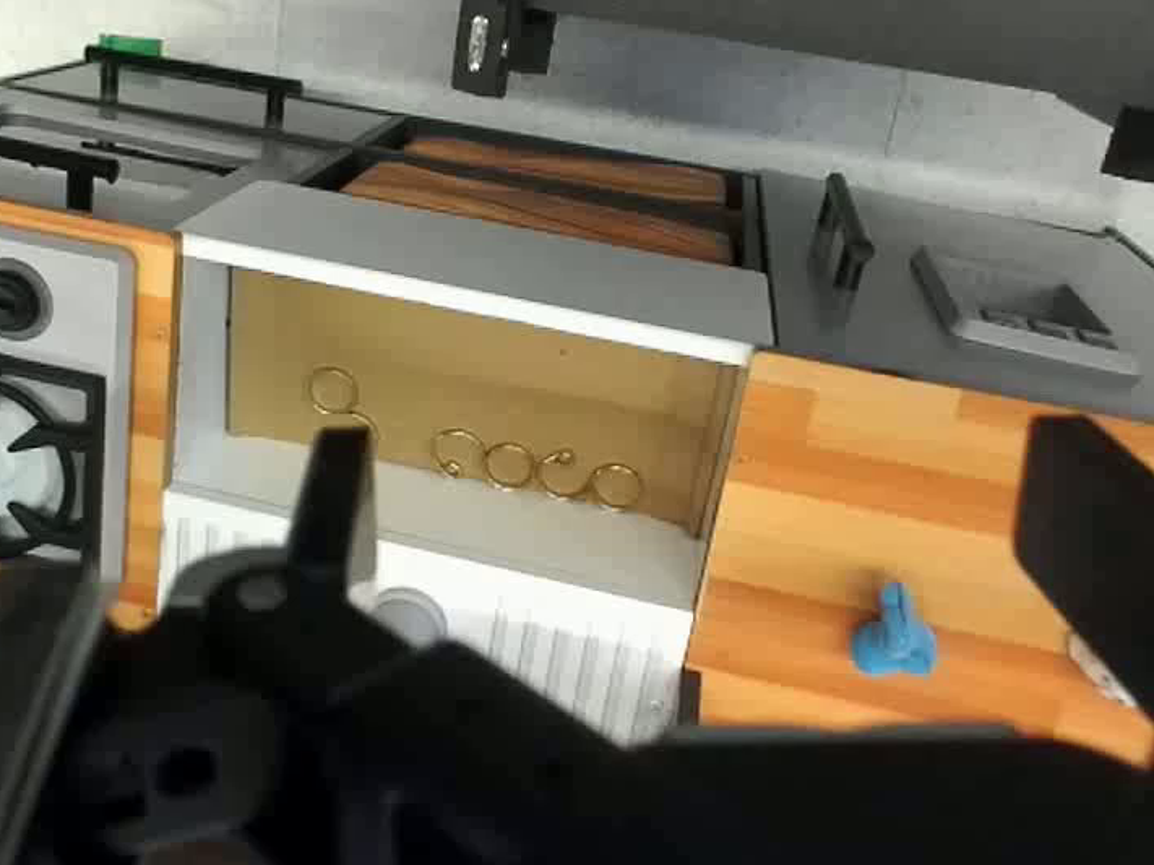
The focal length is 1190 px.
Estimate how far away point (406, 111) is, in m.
1.242
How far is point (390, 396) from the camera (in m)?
0.798
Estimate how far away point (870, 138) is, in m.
1.148
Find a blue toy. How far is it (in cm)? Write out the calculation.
Position in the image: (893, 641)
Endpoints: (895, 581), (895, 672)
Apparent span = 672 - 581 = 91 px
Real span ≈ 5.1 cm
Depth = focal length · real span / apparent span = 1190 · 5.1 / 91 = 66.7 cm
